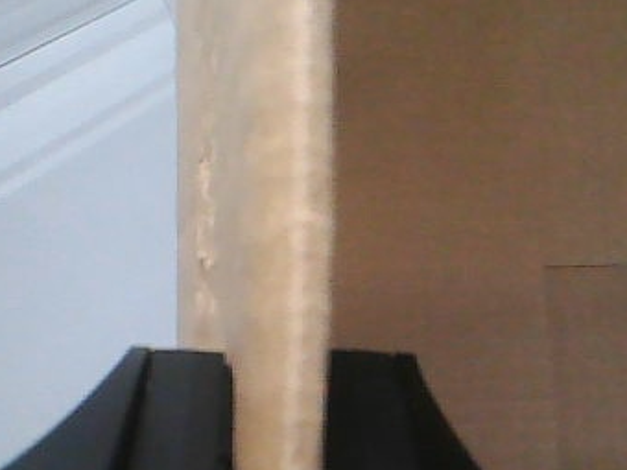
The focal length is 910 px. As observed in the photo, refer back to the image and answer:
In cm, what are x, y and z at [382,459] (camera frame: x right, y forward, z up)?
(0.7, 9.1, -2.2)

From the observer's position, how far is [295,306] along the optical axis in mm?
89

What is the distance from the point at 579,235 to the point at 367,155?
8.9 cm

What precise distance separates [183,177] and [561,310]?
0.627 ft

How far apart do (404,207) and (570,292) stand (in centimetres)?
7.3

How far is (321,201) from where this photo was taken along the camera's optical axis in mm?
90

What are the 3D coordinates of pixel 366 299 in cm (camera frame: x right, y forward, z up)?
(2.0, 34.8, -2.4)

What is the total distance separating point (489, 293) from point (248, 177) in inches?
10.51

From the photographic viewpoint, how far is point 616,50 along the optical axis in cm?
37.3

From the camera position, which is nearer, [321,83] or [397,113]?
[321,83]

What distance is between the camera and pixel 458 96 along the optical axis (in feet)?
1.166

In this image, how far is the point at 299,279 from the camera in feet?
0.292

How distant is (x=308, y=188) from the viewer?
89mm

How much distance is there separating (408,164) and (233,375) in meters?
0.261

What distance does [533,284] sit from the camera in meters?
0.357

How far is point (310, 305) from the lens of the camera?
8.9cm

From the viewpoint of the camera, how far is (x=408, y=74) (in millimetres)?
353

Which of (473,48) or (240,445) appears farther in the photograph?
(473,48)

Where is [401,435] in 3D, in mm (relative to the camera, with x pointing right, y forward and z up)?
(9, 95, -21)
